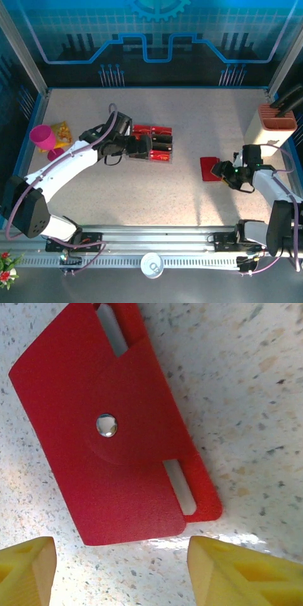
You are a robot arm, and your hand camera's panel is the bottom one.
- Before approaching the sharp card holder at (117, 473), how far must I move horizontally and vertically to be lined up? I need it in millimeters. Answer in JSON. Count right and down as positive.
- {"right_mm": -2, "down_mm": -16}
- Is the sharp card holder at (117, 473) still farther away than 68 mm along the line the tool tip is pointing? Answer in JSON.
- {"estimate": false}
